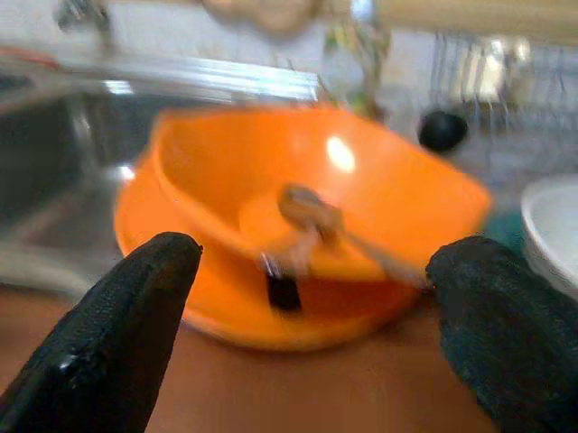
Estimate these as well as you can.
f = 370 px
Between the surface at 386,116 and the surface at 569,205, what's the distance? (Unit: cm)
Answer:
Around 31.9 centimetres
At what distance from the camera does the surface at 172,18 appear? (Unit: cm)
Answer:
Around 56.5 centimetres
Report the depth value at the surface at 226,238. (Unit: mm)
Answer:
Around 149 millimetres
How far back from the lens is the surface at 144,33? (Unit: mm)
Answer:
Around 583 millimetres
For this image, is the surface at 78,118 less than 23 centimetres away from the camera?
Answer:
Nope
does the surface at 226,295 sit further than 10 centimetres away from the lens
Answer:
Yep
